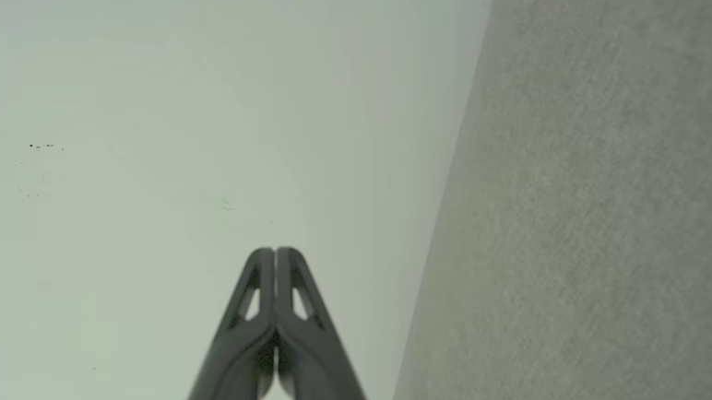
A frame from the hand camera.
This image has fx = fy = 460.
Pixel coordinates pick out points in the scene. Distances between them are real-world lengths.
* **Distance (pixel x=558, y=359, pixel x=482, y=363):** 8.9 centimetres
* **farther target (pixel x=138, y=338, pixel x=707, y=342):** Pixel x=138, y=338
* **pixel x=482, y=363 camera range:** 31.7 centimetres
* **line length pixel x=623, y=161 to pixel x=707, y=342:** 7.5 centimetres
